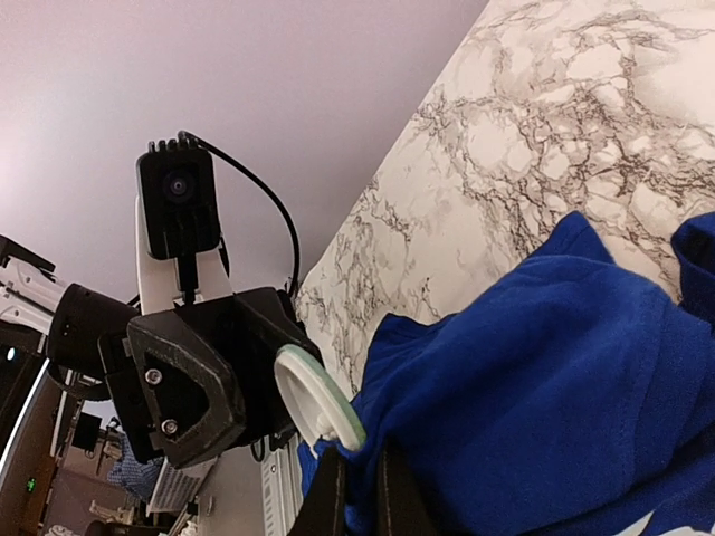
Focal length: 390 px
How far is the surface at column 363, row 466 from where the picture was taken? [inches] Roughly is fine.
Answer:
about 3 inches
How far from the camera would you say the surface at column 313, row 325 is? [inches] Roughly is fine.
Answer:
about 20 inches
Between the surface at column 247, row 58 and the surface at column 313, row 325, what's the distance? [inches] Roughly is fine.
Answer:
about 15 inches
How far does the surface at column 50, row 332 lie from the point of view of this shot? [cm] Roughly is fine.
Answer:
about 18 centimeters
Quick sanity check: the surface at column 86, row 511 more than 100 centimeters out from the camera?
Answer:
yes
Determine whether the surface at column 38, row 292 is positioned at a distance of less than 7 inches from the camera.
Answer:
no
